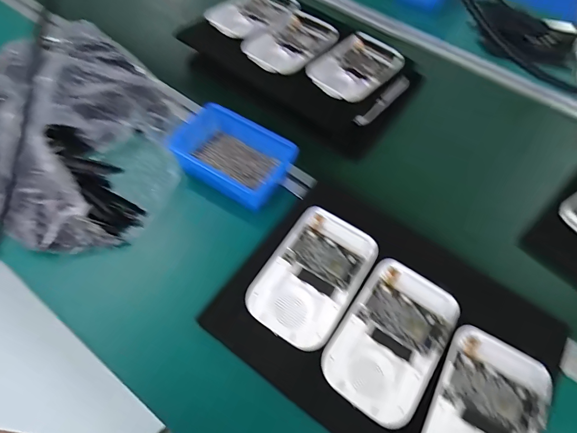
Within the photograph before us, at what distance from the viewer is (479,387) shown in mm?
368

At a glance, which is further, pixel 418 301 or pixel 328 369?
pixel 418 301

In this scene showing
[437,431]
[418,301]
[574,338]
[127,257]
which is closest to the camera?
[437,431]

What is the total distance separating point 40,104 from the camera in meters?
0.440

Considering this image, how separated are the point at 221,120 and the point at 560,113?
1.831 feet

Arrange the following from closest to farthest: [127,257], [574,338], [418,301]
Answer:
[418,301] < [127,257] < [574,338]

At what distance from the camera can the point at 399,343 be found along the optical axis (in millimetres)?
387

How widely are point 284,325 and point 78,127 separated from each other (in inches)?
14.45

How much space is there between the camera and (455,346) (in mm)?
383

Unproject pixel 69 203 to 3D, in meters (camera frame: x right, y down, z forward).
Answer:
(-0.265, -0.016, 0.437)

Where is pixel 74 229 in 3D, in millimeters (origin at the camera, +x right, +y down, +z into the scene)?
(-253, 16, 427)

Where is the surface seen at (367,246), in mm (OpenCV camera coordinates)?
(95, 36, 431)

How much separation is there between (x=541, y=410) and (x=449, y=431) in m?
0.096

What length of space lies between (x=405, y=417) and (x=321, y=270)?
16.8 centimetres

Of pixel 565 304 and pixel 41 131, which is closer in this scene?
pixel 41 131

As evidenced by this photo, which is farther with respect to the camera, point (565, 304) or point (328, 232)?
point (565, 304)

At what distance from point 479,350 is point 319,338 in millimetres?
177

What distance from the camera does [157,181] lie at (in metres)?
0.480

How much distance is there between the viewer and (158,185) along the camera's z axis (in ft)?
1.567

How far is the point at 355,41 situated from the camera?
609mm

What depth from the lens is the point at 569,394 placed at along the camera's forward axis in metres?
0.520

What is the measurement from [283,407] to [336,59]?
20.07 inches

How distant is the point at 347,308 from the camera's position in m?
0.396
